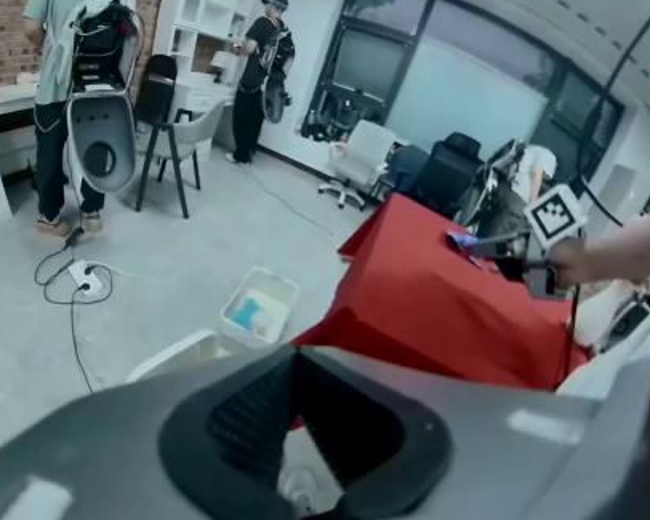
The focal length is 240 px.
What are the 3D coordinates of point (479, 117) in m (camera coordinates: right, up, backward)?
(1.827, 1.554, -2.271)

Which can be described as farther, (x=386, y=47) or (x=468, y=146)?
(x=386, y=47)

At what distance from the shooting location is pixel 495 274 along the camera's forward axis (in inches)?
23.14

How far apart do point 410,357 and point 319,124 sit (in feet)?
10.229

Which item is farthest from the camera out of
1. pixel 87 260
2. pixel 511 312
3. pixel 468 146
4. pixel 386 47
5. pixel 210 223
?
pixel 386 47

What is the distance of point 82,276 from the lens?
81.0 cm

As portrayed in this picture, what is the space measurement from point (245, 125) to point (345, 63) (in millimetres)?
1544

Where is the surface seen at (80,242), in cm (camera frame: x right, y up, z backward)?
(-133.1, 5.1, -93.4)

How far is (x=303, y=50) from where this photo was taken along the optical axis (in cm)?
210.8

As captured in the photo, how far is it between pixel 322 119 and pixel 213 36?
1.638 meters

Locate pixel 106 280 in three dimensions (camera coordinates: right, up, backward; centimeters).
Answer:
(-103.4, -13.5, -88.8)

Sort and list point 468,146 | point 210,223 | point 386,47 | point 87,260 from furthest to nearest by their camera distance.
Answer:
point 386,47 → point 468,146 → point 210,223 → point 87,260

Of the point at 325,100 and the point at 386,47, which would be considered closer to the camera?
the point at 386,47

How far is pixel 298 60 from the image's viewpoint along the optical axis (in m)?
2.181

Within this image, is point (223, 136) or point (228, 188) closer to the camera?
point (228, 188)

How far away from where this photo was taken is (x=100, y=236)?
1.026 m

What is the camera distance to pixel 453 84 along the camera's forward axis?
7.124ft

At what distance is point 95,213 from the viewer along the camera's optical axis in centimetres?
98.5

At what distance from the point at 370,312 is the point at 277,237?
4.727 ft

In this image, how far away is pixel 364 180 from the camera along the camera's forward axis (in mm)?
2261

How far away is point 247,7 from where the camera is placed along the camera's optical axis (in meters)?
1.662

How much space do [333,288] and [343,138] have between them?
2.129m

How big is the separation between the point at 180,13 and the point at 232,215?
72.45 inches
